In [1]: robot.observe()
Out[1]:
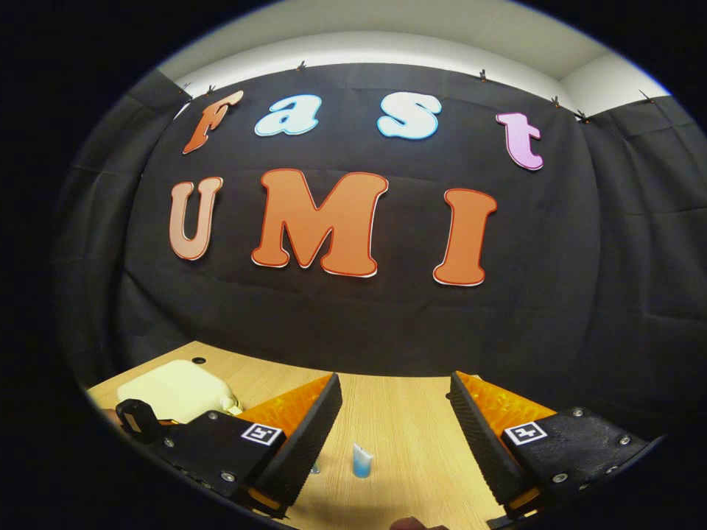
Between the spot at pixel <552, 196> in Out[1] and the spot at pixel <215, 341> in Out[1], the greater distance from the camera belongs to the spot at pixel <215, 341> in Out[1].
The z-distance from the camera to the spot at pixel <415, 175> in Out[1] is 54.0 cm.
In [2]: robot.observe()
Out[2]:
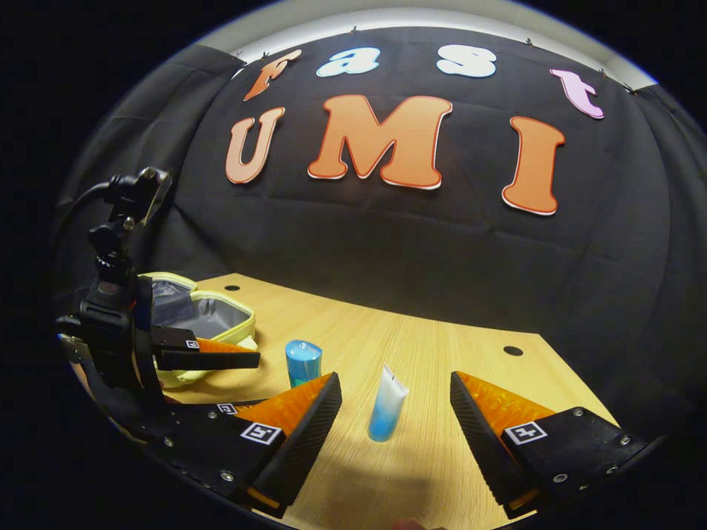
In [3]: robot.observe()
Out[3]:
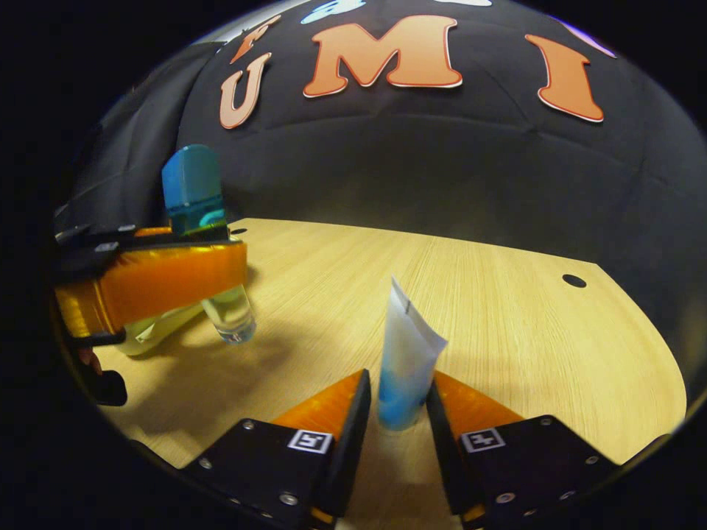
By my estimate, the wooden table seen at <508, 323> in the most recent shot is 23.3 cm from the camera.
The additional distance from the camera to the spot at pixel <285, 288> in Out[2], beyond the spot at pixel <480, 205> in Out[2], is 27.1 cm.
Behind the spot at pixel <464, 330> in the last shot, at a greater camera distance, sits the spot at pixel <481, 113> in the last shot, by 7.2 cm.
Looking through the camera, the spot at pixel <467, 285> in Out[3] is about 32.2 cm away.
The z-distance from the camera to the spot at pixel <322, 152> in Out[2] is 57.4 cm.
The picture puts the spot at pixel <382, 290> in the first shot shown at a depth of 56.7 cm.
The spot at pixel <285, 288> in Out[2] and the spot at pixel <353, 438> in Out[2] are 59.3 cm apart.
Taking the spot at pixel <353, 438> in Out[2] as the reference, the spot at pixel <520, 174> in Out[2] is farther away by 20.2 cm.
